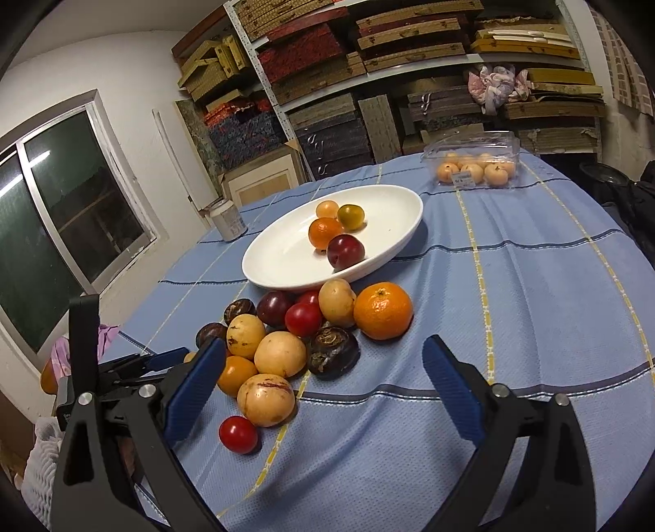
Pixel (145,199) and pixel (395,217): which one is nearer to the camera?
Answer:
pixel (395,217)
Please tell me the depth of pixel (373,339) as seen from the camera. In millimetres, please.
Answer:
about 208 mm
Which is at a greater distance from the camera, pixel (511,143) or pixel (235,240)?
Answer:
pixel (235,240)
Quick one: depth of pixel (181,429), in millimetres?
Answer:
about 62 mm
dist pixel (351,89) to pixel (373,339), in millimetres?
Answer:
about 1381 mm
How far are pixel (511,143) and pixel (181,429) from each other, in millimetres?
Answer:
about 476 mm
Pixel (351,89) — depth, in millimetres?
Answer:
about 1110 mm
